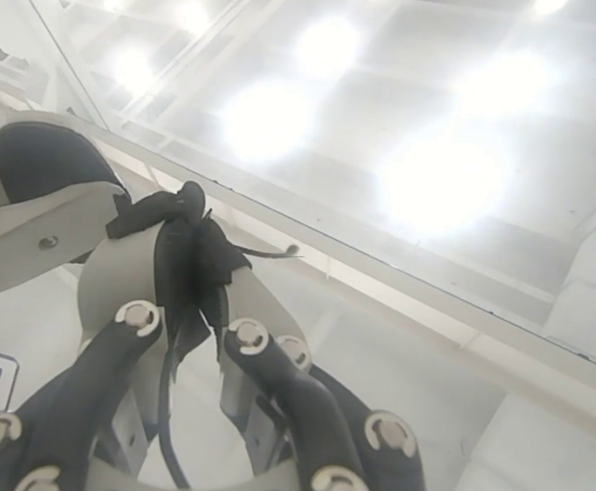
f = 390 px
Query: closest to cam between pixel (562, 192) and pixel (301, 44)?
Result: pixel (562, 192)
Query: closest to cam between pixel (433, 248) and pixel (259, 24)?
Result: pixel (433, 248)
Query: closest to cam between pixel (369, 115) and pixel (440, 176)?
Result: pixel (440, 176)
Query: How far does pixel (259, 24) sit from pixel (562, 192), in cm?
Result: 285 cm
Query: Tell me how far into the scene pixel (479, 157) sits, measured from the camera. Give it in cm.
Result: 298 cm
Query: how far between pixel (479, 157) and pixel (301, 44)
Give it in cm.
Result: 192 cm
